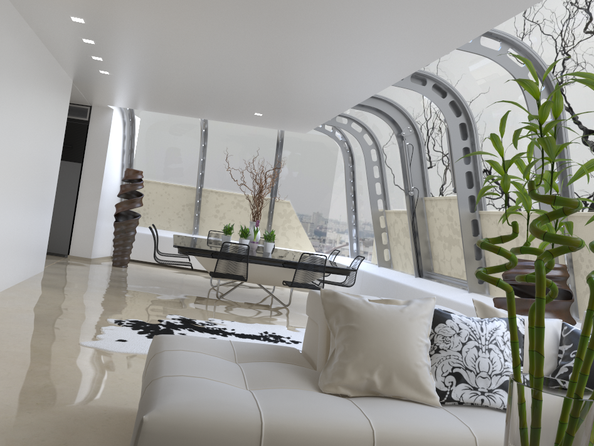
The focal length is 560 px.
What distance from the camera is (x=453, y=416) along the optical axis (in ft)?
8.20

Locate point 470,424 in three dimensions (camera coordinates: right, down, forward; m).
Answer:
(0.76, 0.88, 2.43)

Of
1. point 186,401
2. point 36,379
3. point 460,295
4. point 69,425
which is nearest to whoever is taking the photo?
point 186,401

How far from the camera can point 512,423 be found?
1.29 m

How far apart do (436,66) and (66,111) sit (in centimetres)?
539

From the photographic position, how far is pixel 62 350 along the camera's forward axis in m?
4.31

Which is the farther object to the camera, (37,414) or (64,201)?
(64,201)

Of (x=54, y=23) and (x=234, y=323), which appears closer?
(x=54, y=23)

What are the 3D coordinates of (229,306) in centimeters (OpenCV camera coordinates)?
(-92, 114, 764)

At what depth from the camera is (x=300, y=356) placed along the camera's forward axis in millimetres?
3240

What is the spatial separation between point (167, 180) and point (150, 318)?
605cm

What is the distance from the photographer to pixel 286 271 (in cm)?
776

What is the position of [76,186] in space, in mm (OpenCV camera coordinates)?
(-4145, -685, 10453)

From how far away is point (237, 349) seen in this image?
318 cm

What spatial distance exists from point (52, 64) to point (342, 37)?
13.7ft

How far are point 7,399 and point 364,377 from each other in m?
2.07

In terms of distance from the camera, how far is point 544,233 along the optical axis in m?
1.22

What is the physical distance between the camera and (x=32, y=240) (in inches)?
292

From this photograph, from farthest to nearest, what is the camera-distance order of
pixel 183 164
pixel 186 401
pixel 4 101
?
pixel 183 164 → pixel 4 101 → pixel 186 401

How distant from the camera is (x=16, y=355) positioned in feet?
13.2

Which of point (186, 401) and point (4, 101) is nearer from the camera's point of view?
point (186, 401)

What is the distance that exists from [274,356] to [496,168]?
2014 millimetres

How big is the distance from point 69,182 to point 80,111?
5.93 feet
